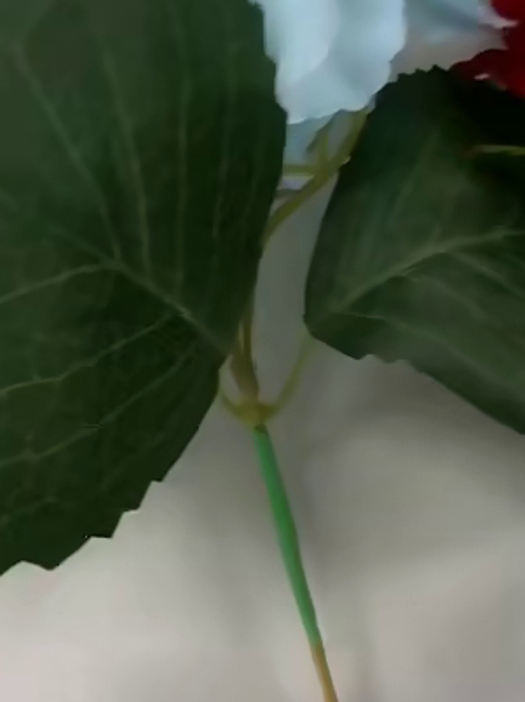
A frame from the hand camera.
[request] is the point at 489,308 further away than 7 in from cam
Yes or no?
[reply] No
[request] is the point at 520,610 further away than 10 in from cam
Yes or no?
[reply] No
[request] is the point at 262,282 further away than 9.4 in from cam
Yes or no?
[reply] No
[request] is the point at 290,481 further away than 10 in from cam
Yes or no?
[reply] No
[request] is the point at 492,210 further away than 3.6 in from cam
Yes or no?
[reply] Yes
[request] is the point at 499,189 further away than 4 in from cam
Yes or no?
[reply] Yes
